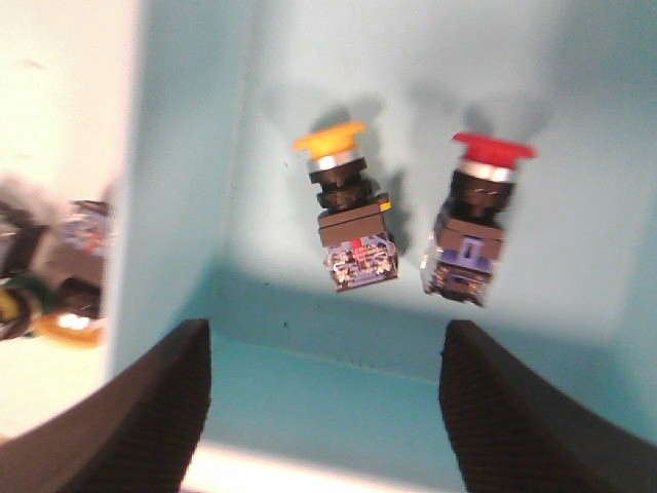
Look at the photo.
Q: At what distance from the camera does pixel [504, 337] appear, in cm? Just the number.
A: 28.1
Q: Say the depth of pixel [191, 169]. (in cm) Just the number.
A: 22.9
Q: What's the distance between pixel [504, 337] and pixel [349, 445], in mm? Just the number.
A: 113
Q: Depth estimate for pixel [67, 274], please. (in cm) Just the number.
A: 28.8
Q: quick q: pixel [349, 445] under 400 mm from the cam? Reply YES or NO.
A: YES
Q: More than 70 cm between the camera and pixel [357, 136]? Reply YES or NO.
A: NO
